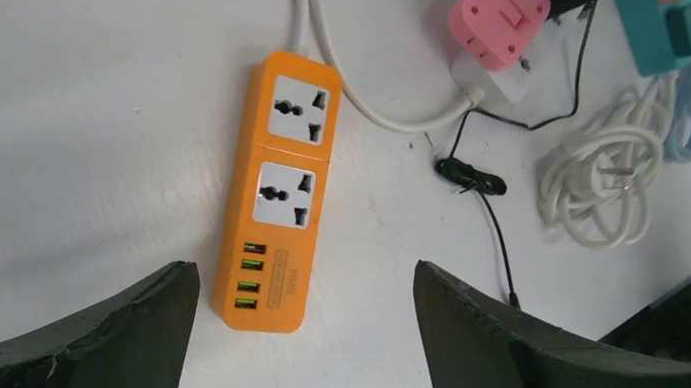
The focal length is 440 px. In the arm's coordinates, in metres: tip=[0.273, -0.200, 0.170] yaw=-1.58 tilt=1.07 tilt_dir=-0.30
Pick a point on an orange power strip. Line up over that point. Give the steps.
Orange power strip: at (275, 207)
Spot straight below the gripper: (222, 271)
Offset right in the image ≈ 0.027 m
Offset up in the image ≈ 0.036 m
Image right, in the arm's axes = (cos(yaw), sin(yaw)) = (cos(-1.58), sin(-1.58)) = (-0.009, -1.000)
Image up, in the arm's axes = (-sin(yaw), cos(yaw)) = (1.000, -0.009)
Move = offset right · image right + offset up · image up = 0.027 · (-0.009, -1.000) + 0.036 · (1.000, -0.009) = (0.036, -0.027) m
Goal = tip + move = (0.273, -0.200) + (0.036, -0.027) = (0.309, -0.227) m
Distance to move = √(0.036² + (-0.027)²) = 0.045 m
Lined up already (within 0.02 m)? 0.045 ≥ 0.02, so no
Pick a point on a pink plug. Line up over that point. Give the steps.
Pink plug: at (499, 14)
Spot straight below the gripper: (222, 271)
Offset right in the image ≈ 0.167 m
Offset up in the image ≈ 0.170 m
Image right, in the arm's axes = (cos(yaw), sin(yaw)) = (cos(-1.58), sin(-1.58)) = (-0.009, -1.000)
Image up, in the arm's axes = (-sin(yaw), cos(yaw)) = (1.000, -0.009)
Move = offset right · image right + offset up · image up = 0.167 · (-0.009, -1.000) + 0.170 · (1.000, -0.009) = (0.168, -0.169) m
Goal = tip + move = (0.273, -0.200) + (0.168, -0.169) = (0.441, -0.369) m
Distance to move = √(0.168² + (-0.169)²) = 0.238 m
Lined up already (within 0.02 m)? 0.238 ≥ 0.02, so no
